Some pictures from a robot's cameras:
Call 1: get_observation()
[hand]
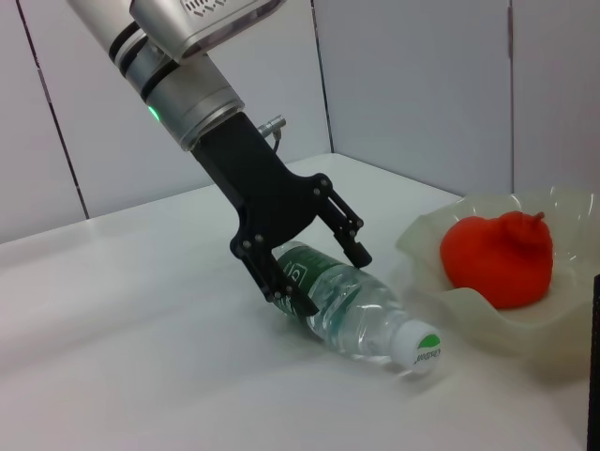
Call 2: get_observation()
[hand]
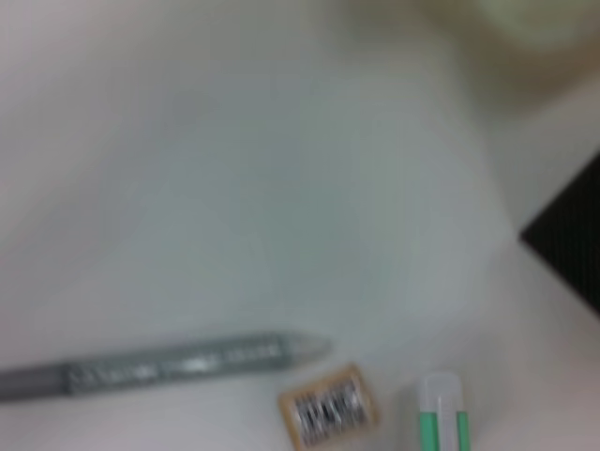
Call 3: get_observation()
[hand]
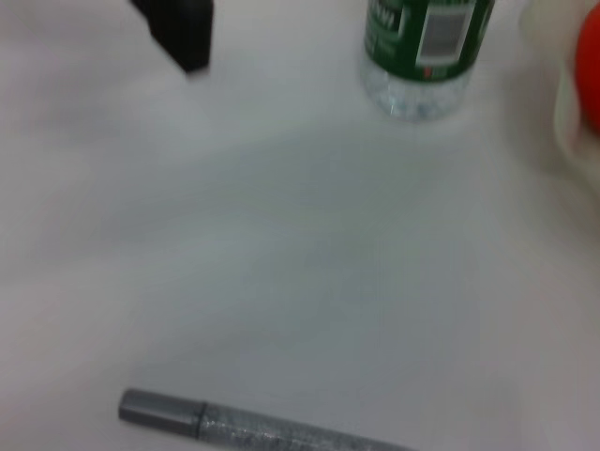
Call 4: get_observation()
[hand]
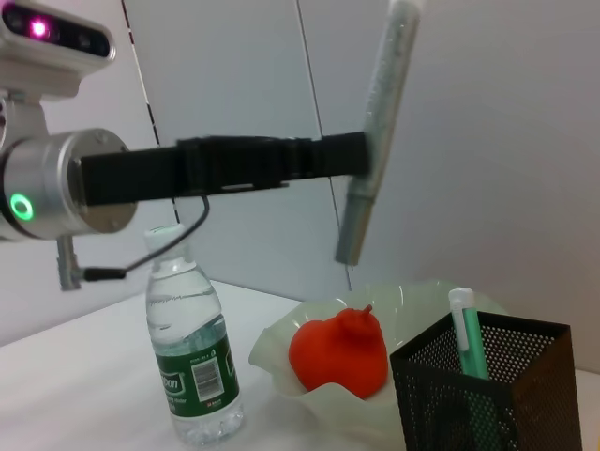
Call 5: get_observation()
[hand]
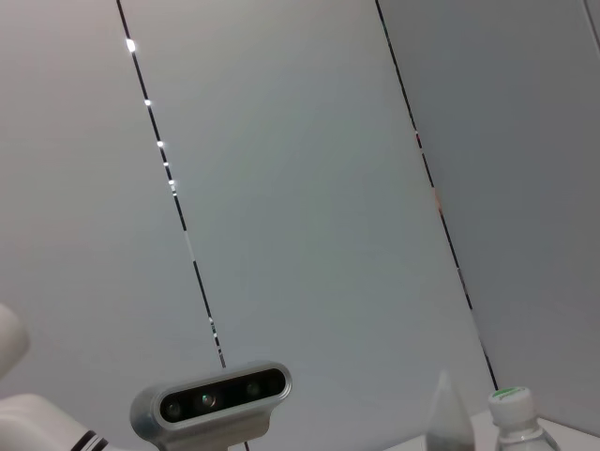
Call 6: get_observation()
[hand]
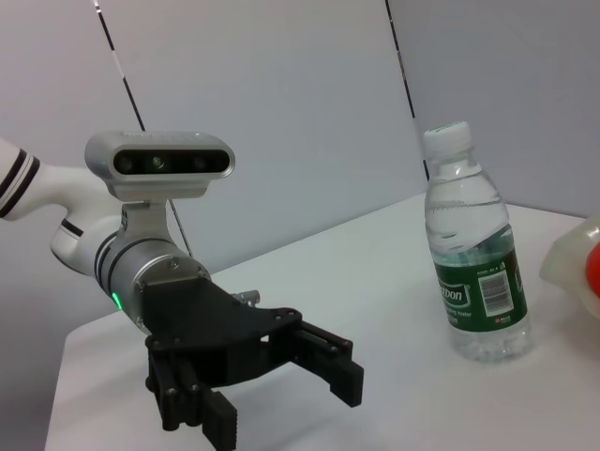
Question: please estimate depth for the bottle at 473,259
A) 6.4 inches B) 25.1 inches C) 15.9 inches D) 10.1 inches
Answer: C

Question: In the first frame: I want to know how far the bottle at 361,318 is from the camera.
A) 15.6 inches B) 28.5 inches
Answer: A

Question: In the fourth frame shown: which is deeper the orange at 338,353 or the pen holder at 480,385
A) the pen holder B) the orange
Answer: B

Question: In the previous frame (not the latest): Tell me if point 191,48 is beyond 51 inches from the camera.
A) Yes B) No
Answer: B

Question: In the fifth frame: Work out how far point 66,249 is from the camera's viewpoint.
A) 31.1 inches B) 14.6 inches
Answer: A

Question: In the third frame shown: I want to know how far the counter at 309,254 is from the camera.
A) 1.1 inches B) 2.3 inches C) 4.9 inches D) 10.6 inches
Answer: D

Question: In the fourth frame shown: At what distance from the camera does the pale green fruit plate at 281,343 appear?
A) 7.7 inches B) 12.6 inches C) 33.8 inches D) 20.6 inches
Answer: D

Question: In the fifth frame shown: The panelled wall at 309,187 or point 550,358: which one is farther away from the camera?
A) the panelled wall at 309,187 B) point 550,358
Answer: A

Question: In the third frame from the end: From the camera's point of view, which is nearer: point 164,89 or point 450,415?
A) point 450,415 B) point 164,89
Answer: A

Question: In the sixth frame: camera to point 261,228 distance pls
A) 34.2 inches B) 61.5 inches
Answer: A

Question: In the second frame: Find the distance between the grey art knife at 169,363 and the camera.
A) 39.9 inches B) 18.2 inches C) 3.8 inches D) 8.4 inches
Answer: D

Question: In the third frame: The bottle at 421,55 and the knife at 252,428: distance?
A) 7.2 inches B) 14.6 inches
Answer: A

